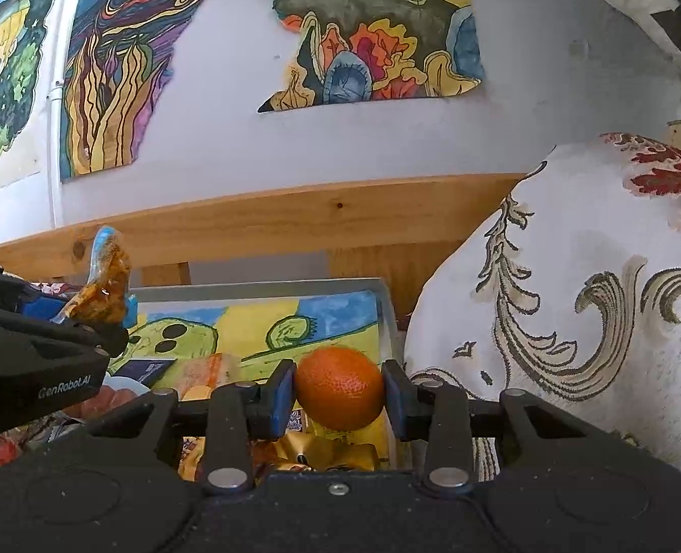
From the camera, how far is the floral cushion @ (587, 309), in inches? Answer in JSON.
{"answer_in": 5.4}
Q: distance between the mandarin @ (338, 387) and pixel (301, 300), in inches? Answer in JSON.
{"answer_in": 8.0}
How much farther than pixel (563, 541) is the mandarin @ (338, 387) from the camera, in inches? Answer in JSON.
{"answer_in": 3.3}
closer to camera: pixel (623, 107) or pixel (56, 126)? Answer in JSON.
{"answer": "pixel (623, 107)"}
